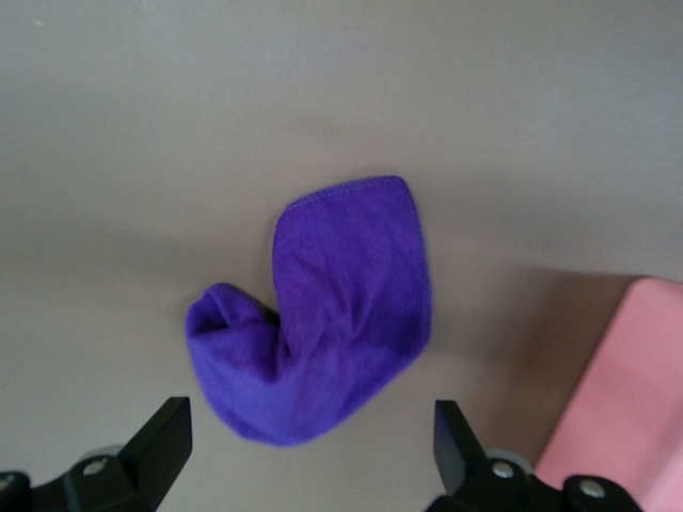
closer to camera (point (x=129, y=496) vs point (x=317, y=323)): point (x=129, y=496)
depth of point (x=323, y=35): 24.4 cm
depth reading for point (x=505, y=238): 28.6 cm
